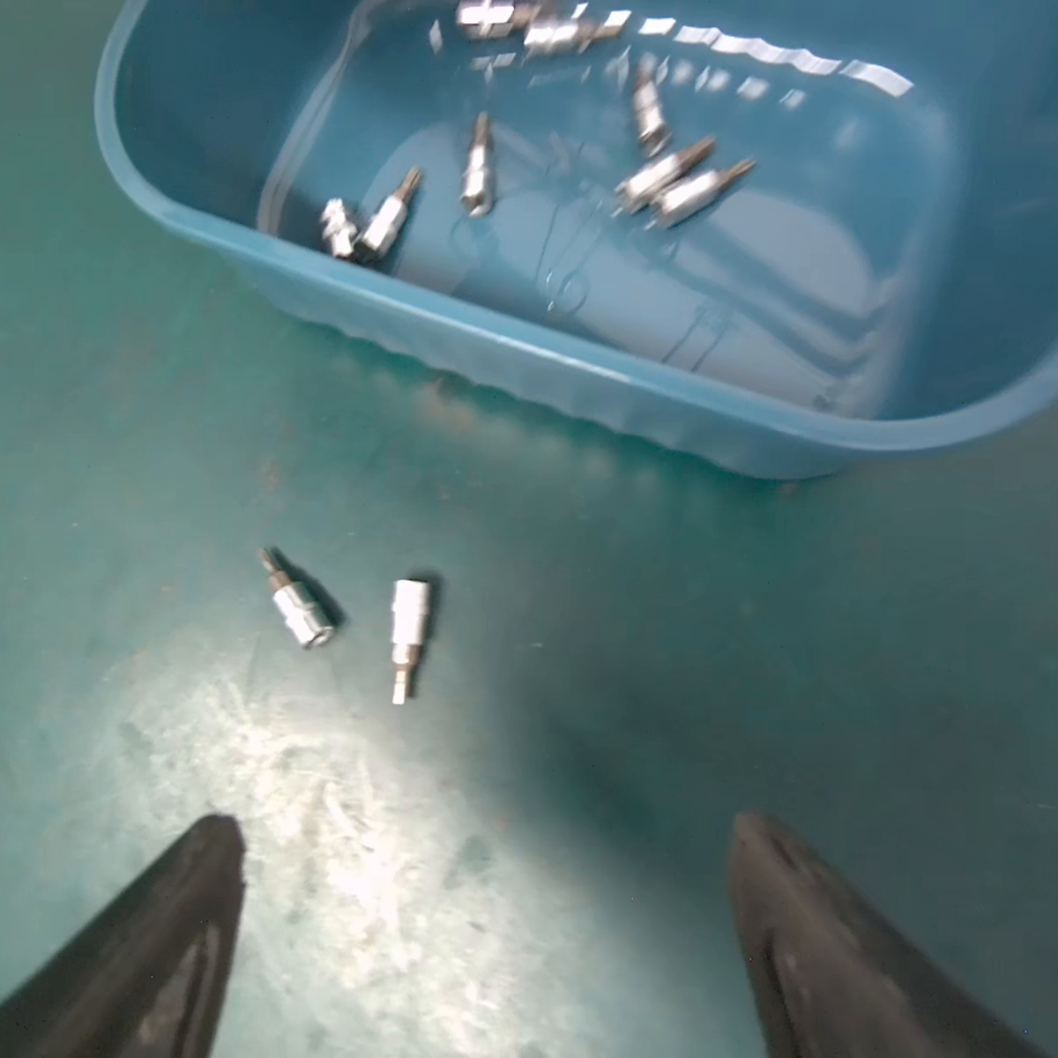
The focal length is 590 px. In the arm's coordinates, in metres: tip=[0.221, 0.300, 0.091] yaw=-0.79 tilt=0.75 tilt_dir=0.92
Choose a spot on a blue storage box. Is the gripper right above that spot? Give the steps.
Blue storage box: pixel (895, 292)
Spot straight below the gripper: (518, 790)
Error right in the image ≈ 0.124 m
Error up in the image ≈ 0.143 m
Image right, in the arm's axes = (cos(yaw), sin(yaw)) = (cos(-0.79), sin(-0.79)) = (0.704, -0.710)
Image up, in the arm's axes = (-sin(yaw), cos(yaw)) = (0.710, 0.704)
Move = error right * image right + error up * image up = 0.124 * (0.704, -0.710) + 0.143 * (0.710, 0.704) = (0.189, 0.013) m
Target = tip + move = (0.221, 0.300) + (0.189, 0.013) = (0.410, 0.313) m
Distance to move = sqrt(0.189^2 + 0.013^2) = 0.189 m
Lined up (within 0.02 m)? 0.189 >= 0.02, so no
